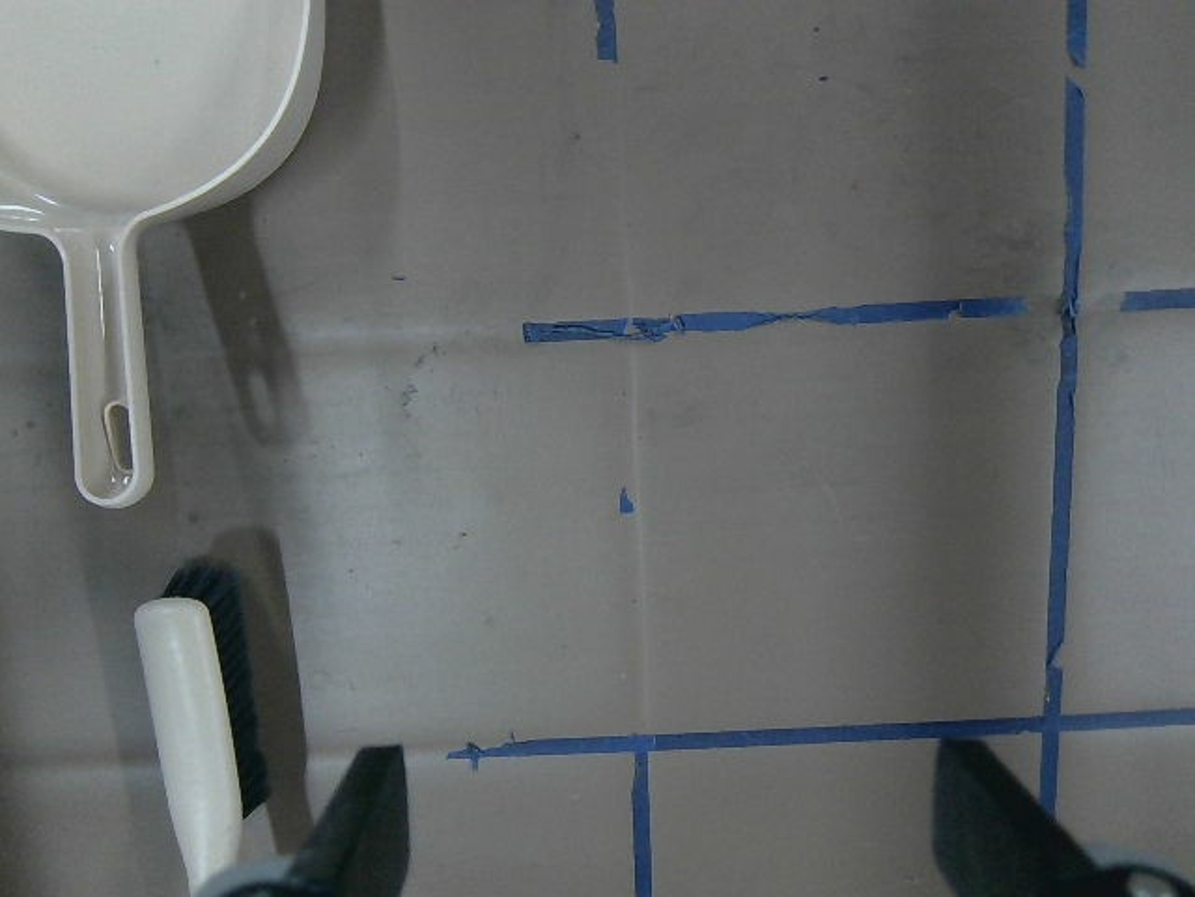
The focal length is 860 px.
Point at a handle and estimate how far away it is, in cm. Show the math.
Pixel: (105, 341)
Edges: (94, 231), (116, 507)
Span in the image = √((116 − 94)² + (507 − 231)²) = 277 px
Physical span ≈ 12.6 cm
Distance = focal length × physical span ÷ span in the image = 860 × 12.6 ÷ 277 = 39.1 cm
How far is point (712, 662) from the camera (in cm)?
49.3
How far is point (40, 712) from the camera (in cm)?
50.3
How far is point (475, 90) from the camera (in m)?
0.44
